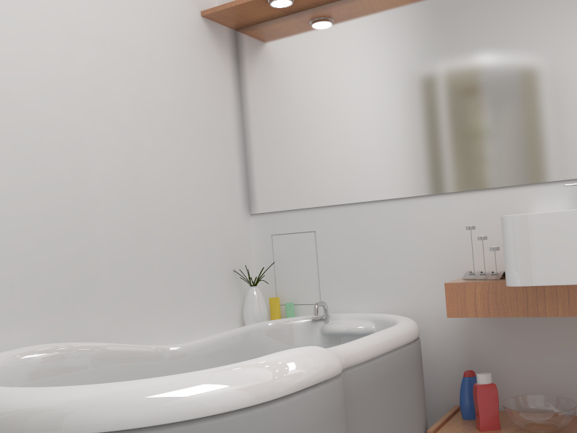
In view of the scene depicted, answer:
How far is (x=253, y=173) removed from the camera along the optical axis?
3073 millimetres

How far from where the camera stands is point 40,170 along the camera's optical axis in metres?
2.08

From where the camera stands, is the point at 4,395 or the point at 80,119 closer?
the point at 4,395

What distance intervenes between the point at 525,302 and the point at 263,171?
1.40 m

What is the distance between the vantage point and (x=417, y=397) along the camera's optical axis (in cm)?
225

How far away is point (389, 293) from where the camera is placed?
2726 mm

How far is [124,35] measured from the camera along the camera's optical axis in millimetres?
2467

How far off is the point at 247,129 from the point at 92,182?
100 centimetres

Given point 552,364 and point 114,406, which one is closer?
point 114,406

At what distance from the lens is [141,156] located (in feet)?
8.15

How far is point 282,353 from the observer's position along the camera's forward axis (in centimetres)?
140

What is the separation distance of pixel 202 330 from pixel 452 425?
1.07m

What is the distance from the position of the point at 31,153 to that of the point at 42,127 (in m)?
0.10

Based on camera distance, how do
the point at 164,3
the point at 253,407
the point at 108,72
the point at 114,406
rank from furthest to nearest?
the point at 164,3
the point at 108,72
the point at 253,407
the point at 114,406

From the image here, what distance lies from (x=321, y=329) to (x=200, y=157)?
906 mm

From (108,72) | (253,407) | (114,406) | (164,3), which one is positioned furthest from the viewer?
(164,3)

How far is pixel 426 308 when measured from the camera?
264 centimetres

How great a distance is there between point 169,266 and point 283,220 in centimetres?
65

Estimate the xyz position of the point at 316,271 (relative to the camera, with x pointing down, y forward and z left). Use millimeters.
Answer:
(252, 2908, -125)

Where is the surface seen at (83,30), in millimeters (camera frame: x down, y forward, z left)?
(-656, 2295, 722)

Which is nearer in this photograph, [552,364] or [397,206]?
[552,364]

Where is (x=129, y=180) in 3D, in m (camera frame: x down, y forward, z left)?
(-0.13, 2.42, 0.59)

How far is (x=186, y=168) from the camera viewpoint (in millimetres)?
2707
